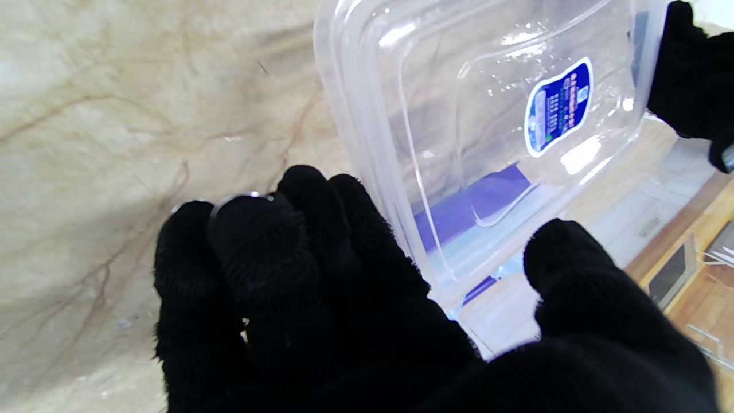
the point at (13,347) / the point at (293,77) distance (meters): 0.18
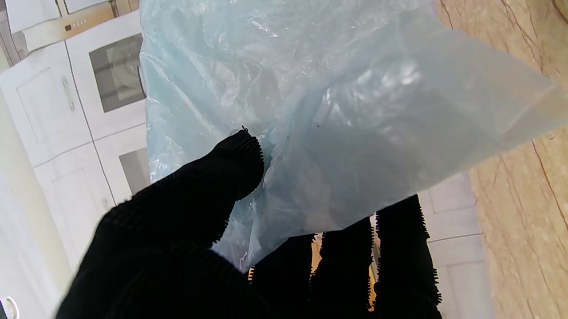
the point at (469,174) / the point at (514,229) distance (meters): 0.11
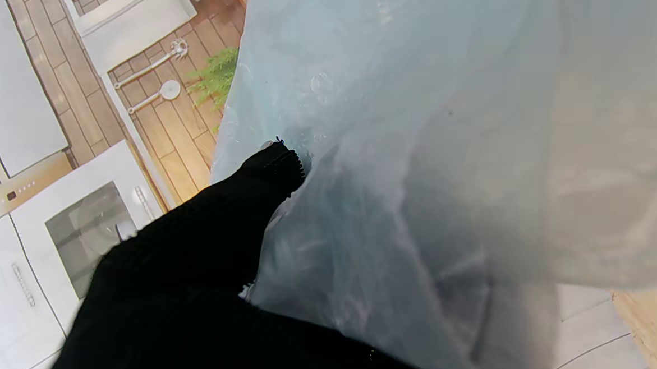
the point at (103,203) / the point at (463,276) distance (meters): 0.51
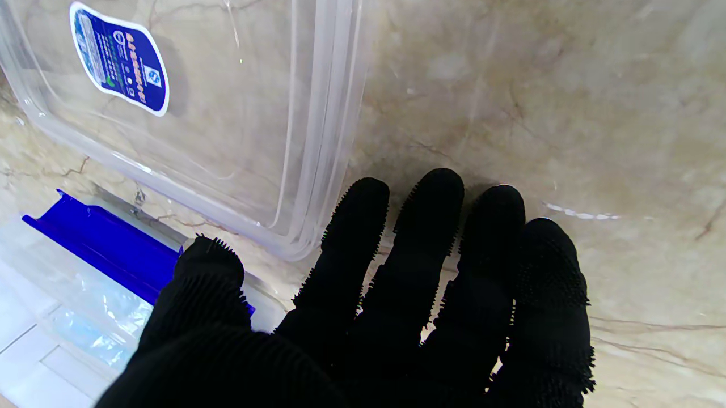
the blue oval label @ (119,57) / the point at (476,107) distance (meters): 0.17
